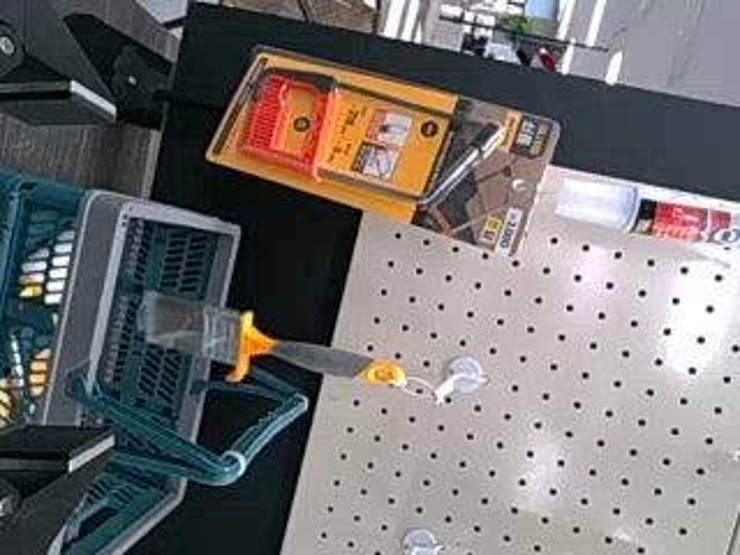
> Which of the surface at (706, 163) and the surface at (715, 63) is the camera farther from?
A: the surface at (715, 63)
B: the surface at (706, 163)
A
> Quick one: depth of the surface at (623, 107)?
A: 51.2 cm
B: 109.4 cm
A
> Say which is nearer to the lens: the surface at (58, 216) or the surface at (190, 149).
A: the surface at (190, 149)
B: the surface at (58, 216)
B
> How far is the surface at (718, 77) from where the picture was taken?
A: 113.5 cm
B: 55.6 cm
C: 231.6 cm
C
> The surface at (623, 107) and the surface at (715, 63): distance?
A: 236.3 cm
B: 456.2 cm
A
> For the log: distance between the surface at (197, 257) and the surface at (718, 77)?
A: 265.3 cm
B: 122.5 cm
A
